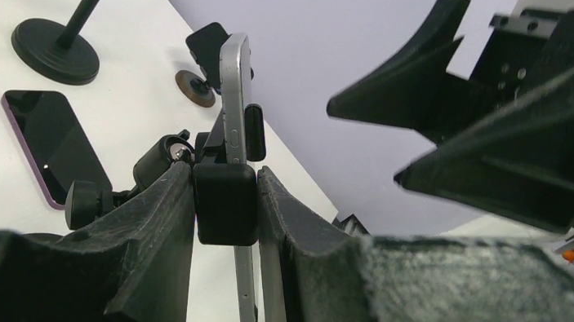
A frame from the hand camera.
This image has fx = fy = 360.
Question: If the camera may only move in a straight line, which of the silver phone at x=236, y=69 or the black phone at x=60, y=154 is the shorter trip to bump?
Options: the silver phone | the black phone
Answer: the silver phone

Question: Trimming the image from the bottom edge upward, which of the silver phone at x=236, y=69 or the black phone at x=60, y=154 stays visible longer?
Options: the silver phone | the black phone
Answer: the silver phone

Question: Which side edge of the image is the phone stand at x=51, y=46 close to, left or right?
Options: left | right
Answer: left

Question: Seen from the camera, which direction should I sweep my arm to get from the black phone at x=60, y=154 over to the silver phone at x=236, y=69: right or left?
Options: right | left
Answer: right

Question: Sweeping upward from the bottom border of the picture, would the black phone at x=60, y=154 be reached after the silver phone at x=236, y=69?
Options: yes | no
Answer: no

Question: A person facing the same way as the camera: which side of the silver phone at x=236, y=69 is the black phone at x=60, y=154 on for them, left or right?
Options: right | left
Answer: left

